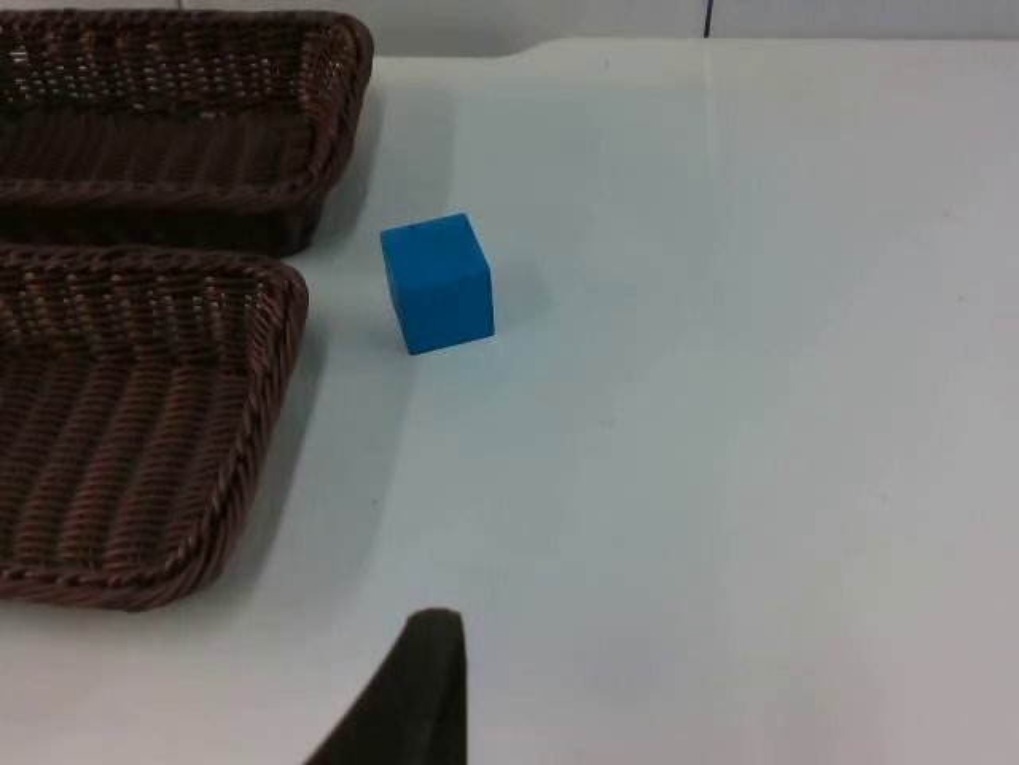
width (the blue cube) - 5.2cm.
